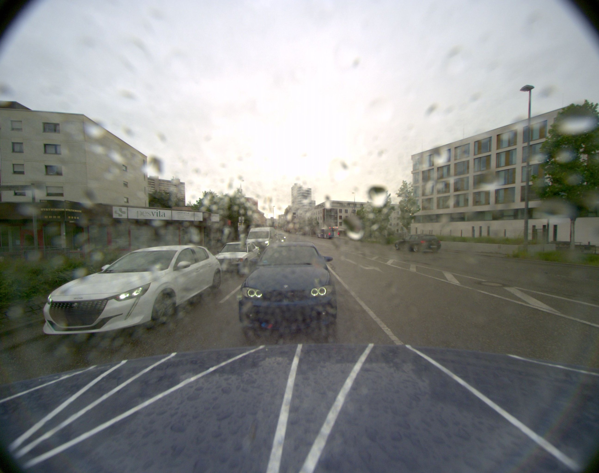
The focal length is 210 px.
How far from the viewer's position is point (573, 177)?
32.9 feet

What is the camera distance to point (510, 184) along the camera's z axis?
3672 cm

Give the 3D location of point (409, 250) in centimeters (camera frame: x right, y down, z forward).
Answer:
(963, 105, 1854)

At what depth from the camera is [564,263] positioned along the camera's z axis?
9.85 m

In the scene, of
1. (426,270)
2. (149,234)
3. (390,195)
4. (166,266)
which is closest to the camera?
(166,266)

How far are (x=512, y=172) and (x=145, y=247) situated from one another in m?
56.0

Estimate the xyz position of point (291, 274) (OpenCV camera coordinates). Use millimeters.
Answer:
(-188, 712, 4179)

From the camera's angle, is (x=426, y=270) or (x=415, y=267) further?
(x=415, y=267)

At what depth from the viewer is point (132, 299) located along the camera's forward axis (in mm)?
3497

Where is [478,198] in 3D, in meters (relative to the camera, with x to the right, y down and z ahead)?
(37.69, -8.62, 44.69)

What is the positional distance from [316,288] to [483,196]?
5117cm

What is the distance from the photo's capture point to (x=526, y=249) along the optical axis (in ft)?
41.0

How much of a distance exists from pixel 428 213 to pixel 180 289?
54.7 meters

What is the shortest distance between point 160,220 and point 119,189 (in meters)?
25.7

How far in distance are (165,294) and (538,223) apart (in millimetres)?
51973

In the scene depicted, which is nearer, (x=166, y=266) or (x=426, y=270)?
(x=166, y=266)

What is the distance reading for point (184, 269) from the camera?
4.65 metres

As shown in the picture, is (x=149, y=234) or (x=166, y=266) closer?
(x=166, y=266)

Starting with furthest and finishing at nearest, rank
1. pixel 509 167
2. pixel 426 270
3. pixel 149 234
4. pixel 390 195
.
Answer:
1. pixel 509 167
2. pixel 390 195
3. pixel 149 234
4. pixel 426 270

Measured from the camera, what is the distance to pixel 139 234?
55.9 feet

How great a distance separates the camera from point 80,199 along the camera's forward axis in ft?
91.8

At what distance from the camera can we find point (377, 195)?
1165 inches

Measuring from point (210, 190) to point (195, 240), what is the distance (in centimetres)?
2457
